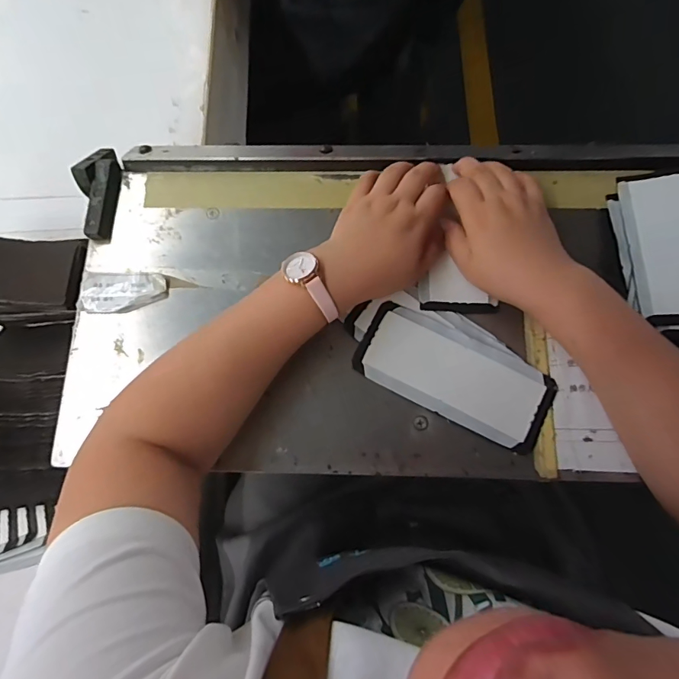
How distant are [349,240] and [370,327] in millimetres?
80

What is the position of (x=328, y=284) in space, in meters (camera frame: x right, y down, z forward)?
(-0.009, -0.042, 0.331)

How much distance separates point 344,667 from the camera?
0.661 ft

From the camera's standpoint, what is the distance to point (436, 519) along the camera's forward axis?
49.1 cm

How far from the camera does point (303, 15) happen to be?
0.796m

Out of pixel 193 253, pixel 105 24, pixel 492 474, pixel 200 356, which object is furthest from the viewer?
pixel 105 24

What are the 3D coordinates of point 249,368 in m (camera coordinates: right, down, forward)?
(-0.069, 0.022, 0.330)

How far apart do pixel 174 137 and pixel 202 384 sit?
416mm

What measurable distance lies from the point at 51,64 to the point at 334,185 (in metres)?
0.523

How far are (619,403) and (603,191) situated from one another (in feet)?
0.666

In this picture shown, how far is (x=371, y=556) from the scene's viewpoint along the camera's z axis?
301mm

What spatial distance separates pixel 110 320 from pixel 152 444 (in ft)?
0.508

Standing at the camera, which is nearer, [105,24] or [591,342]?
[591,342]

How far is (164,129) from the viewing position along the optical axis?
0.583 m

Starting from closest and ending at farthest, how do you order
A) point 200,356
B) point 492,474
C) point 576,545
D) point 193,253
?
1. point 200,356
2. point 492,474
3. point 193,253
4. point 576,545

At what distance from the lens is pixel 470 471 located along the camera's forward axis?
0.353m

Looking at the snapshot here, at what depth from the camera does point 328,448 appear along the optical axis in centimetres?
36.2

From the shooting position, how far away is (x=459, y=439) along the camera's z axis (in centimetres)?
36.1

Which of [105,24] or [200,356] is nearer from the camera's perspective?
[200,356]

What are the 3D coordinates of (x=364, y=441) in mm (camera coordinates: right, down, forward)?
(21, 86, 363)

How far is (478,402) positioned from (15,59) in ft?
2.583

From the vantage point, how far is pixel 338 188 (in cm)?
41.9

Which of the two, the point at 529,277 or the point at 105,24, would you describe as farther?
the point at 105,24
